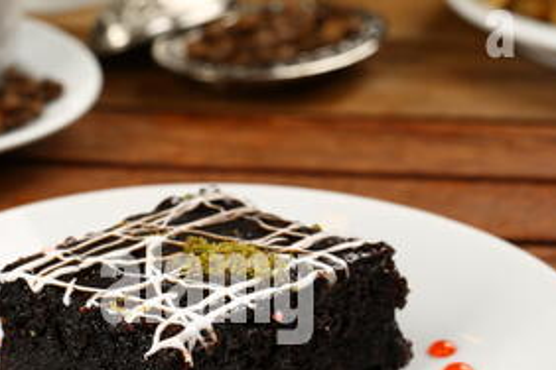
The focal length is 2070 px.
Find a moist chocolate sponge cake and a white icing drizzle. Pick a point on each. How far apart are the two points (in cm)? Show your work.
Moist chocolate sponge cake: at (200, 327), depth ≈ 48.6 cm
White icing drizzle: at (168, 280), depth ≈ 50.4 cm
Gap across the image ≈ 1.4 cm
Depth gap = 50.4 - 48.6 = 1.8 cm
Straight-line distance = sqrt(gap across the image^2 + depth gap^2) = sqrt(1.4^2 + 1.8^2) = 2.3 cm
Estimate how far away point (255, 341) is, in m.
0.499
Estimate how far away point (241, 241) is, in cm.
52.9
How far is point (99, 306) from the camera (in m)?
0.498
